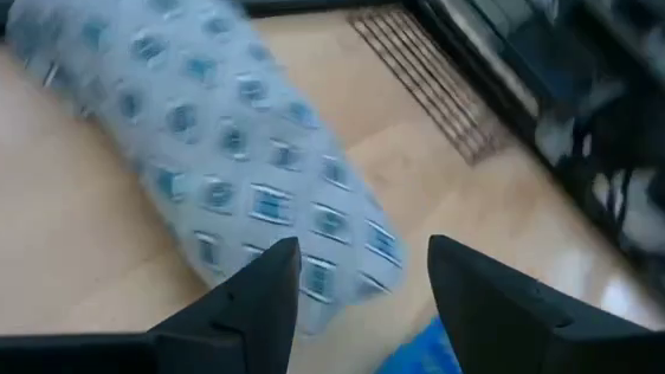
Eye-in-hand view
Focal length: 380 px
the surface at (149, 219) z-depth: 22.1 centimeters
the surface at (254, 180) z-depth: 18.9 centimeters
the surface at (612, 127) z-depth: 52.7 centimeters
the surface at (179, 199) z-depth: 18.6 centimeters
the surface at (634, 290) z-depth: 53.2 centimeters
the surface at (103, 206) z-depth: 21.0 centimeters
